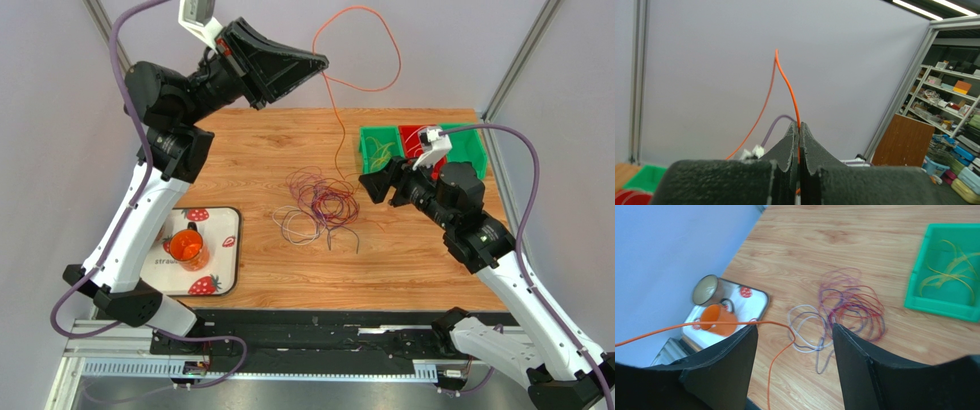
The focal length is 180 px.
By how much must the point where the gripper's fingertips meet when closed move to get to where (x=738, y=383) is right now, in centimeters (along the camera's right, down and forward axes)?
(-3.1, 2.5, -4.8)

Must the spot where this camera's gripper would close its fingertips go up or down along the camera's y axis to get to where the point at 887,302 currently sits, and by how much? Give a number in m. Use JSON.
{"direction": "up", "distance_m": 0.028}

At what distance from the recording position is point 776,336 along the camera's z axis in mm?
537

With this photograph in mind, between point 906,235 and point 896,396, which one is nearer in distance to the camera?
point 896,396

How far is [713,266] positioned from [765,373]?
21.78 inches

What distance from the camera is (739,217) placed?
32.71 inches

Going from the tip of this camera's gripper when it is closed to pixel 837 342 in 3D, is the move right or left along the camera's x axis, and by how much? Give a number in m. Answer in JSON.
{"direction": "right", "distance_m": 0.031}

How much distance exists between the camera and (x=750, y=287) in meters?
0.680

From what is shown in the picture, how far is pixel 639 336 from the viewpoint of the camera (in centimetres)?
63.0

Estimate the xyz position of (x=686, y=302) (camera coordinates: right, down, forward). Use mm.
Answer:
(-459, -20, 771)

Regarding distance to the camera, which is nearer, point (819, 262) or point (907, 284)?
point (907, 284)

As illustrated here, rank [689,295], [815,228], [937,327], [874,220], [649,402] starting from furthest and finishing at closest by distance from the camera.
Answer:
1. [689,295]
2. [815,228]
3. [874,220]
4. [937,327]
5. [649,402]

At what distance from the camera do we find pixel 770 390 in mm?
474

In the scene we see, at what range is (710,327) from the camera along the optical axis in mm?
546

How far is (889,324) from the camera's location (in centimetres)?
41.5

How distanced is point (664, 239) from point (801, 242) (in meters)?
0.490

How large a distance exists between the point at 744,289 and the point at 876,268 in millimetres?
444

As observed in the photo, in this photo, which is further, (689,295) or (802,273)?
(689,295)

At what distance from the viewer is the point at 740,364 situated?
0.105 metres

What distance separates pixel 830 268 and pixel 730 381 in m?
0.509

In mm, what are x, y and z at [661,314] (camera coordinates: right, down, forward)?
(-525, 29, 715)

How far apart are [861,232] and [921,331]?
338mm

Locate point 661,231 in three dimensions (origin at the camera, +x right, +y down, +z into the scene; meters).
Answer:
(-0.469, -0.263, 0.637)

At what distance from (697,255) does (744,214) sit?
0.288 m

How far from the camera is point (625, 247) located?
22.97 inches

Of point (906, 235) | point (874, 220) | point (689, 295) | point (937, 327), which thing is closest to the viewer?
point (937, 327)

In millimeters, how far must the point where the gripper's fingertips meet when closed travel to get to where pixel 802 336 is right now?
357
